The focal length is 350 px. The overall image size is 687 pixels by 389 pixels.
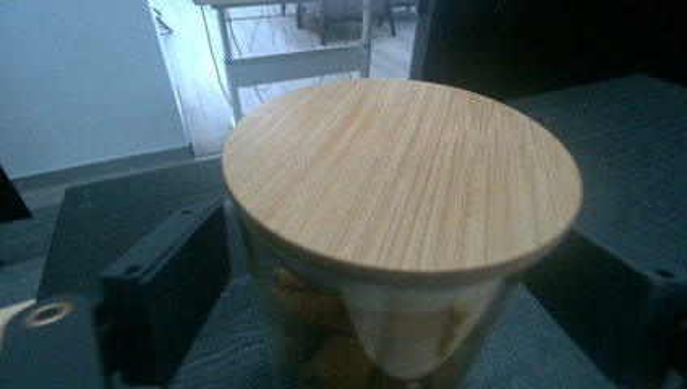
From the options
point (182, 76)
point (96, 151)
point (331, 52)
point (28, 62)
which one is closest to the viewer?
point (28, 62)

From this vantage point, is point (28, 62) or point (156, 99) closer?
point (28, 62)

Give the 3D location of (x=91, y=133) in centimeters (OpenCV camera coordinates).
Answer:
(-105.2, -25.5, 145.6)

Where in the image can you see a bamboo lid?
[401,177]

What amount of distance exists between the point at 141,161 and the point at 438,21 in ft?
4.489

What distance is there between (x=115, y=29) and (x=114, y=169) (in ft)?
1.883

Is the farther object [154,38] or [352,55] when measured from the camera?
[352,55]

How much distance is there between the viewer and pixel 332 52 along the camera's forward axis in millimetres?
1736

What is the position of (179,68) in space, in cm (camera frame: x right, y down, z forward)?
(-119.3, -91.3, 253.6)

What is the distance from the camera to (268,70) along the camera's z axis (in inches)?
65.56

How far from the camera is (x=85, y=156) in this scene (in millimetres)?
1485

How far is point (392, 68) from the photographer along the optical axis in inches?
98.02

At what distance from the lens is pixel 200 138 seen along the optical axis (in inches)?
69.96

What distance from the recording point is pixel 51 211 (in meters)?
1.337

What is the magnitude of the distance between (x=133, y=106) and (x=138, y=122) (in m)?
0.071

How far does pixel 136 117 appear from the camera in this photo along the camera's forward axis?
1516 mm

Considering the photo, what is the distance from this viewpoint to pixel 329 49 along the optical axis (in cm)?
171.6

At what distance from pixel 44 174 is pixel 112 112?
0.367 metres
